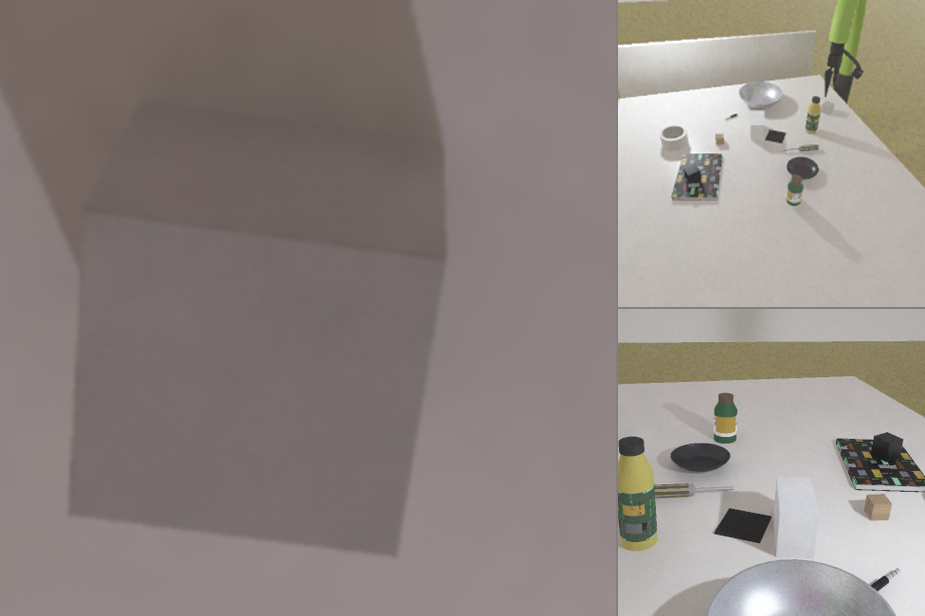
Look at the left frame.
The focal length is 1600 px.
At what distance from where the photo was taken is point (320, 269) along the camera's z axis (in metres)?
0.177

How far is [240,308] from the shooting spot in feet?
0.589

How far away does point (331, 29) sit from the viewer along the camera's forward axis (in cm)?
20.7

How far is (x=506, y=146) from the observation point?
0.693 feet
